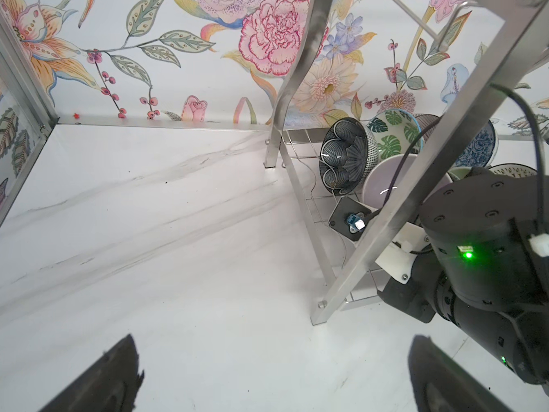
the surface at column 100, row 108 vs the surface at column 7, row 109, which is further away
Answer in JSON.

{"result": "surface at column 100, row 108"}

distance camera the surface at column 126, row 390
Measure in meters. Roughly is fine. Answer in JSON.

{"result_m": 0.09}

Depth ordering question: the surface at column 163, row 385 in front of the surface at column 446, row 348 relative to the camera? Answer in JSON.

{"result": true}

